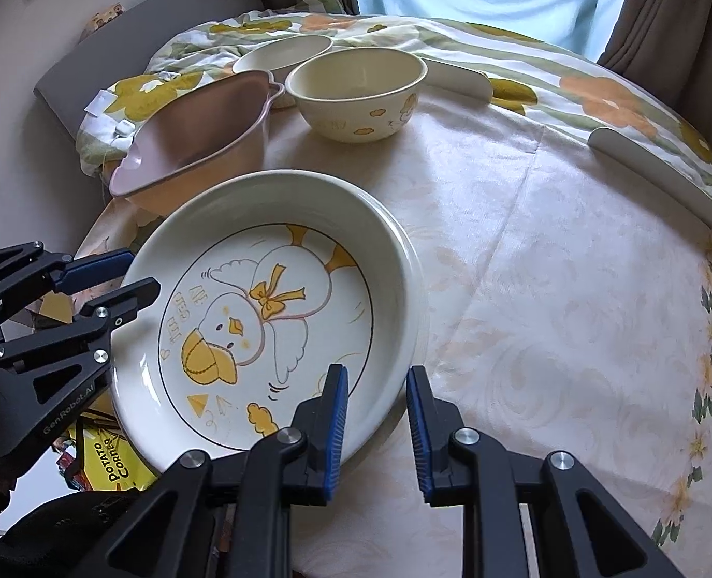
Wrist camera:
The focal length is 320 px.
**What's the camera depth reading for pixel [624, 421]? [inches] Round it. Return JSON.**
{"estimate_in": 5}

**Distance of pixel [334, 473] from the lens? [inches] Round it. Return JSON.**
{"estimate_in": 3}

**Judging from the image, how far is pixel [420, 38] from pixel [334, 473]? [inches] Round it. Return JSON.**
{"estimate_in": 39}

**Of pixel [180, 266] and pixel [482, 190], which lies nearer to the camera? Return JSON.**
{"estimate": "pixel [180, 266]"}

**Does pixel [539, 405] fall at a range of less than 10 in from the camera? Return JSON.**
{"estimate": true}

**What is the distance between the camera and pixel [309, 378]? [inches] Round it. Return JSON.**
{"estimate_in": 6}

